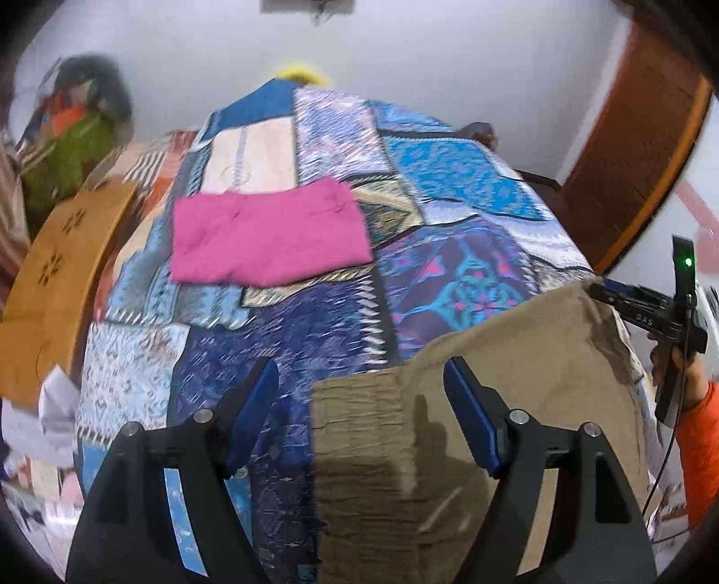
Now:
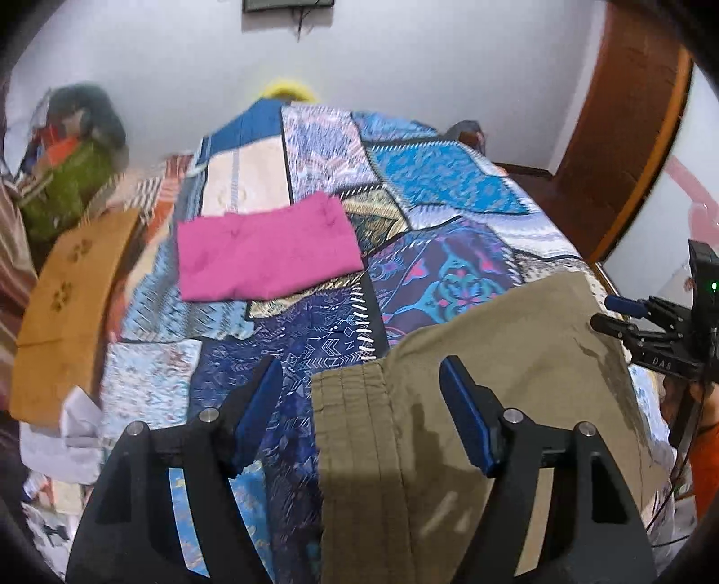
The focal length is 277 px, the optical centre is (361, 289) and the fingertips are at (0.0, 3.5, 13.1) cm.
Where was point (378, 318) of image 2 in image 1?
[387, 318]
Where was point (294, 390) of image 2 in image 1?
[290, 392]
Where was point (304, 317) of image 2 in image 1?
[304, 309]
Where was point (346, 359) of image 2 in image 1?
[351, 361]
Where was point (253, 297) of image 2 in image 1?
[250, 283]
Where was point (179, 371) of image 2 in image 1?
[162, 359]
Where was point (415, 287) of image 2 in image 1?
[431, 286]
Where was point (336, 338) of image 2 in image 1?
[340, 336]
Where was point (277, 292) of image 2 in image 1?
[276, 279]
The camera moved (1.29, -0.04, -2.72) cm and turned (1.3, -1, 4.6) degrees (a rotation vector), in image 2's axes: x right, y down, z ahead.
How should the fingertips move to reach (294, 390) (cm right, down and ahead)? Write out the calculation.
In image 1: (290, 392)
Lens distortion: small
Corrected for the turn = (290, 392) rotated by (-1.3, 1, -4.6) degrees = (303, 404)
Disparity in y = 404 - 390 = 14 px
Pixels from centre = 404 - 289 = 115 px
Depth = (focal length · move down - pixels from centre · move ahead) / disparity = (277 · (-0.04) - 115 · (-2.72)) / 14 = (-11.08 - (-312.8)) / 14 = 301.72 / 14 = 21.6 cm
Right of the camera ≈ -5.6 cm
Down from the camera ≈ 8.4 cm
Offset = (right, down, depth) - fingertips = (-5.6, 8.4, 21.6) - (0.0, 3.5, 13.1) = (-5.6, 4.9, 8.5) cm
Is that point where the fingertips would close? no
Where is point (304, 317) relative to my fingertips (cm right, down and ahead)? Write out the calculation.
In image 1: (304, 309)
Lens distortion: small
Corrected for the turn = (304, 309) rotated by (-1.3, 1, -4.6) degrees = (311, 320)
Disparity in x = 311 - 304 = 7 px, too small to triangulate
Depth by eye ≈ 28.4 cm
Right of the camera ≈ -6.0 cm
Down from the camera ≈ 2.9 cm
Offset = (right, down, depth) - fingertips = (-6.0, 2.9, 28.4) - (0.0, 3.5, 13.1) = (-6.0, -0.6, 15.3) cm
Is that point where the fingertips would close? no
